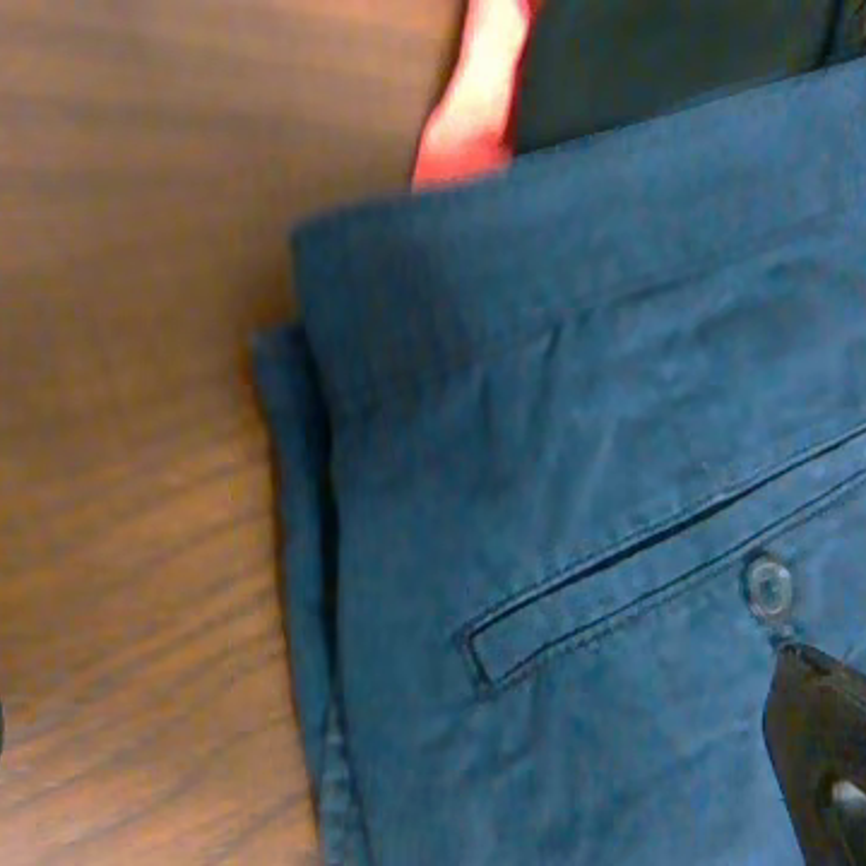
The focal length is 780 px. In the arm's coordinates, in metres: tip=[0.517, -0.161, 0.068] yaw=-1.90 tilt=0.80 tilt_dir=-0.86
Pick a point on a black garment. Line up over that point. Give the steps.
Black garment: pixel (626, 58)
Spot straight below the gripper: (212, 678)
Offset right in the image: about 0.092 m
Offset up in the image: about 0.154 m
Image right, in the arm's axes = (cos(yaw), sin(yaw)) = (cos(-1.90), sin(-1.90)) = (-0.323, -0.946)
Image up, in the arm's axes = (-sin(yaw), cos(yaw)) = (0.946, -0.323)
Move = offset right * image right + offset up * image up = 0.092 * (-0.323, -0.946) + 0.154 * (0.946, -0.323) = (0.116, -0.137) m
New position = tip + move = (0.517, -0.161) + (0.116, -0.137) = (0.633, -0.298) m
Distance to move = sqrt(0.116^2 + (-0.137)^2) = 0.180 m
Already lined up (within 0.02 m)? 0.180 >= 0.02, so no
